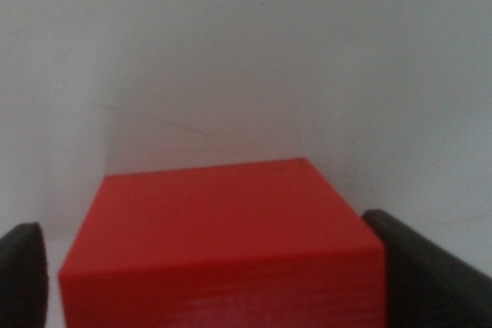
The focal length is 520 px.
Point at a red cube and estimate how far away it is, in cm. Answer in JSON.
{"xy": [217, 246], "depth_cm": 8.9}
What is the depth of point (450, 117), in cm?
12.7
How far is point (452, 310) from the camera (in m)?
0.080
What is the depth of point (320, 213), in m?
0.101
